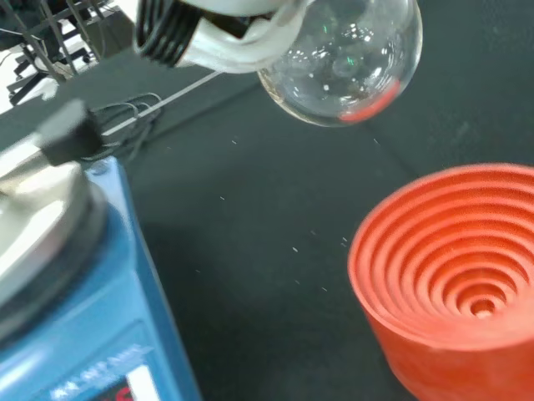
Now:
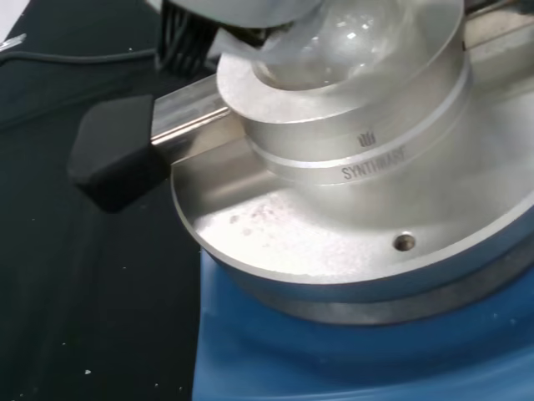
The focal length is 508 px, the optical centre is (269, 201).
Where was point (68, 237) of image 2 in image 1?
out of view
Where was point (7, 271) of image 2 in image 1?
out of view
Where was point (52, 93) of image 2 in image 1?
out of view
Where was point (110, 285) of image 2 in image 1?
out of view
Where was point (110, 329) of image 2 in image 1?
out of view
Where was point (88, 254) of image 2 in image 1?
out of view
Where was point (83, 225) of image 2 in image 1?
out of view
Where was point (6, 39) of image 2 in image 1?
out of view
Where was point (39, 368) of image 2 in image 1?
out of view
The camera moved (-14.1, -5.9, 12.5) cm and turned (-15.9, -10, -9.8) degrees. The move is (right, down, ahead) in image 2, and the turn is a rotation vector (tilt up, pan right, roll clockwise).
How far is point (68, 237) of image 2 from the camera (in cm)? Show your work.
Same point in image 1: out of view, so can't triangulate
Depth ≈ 33.4 cm
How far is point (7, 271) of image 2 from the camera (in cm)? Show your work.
Same point in image 1: out of view, so can't triangulate
Depth ≈ 33.5 cm
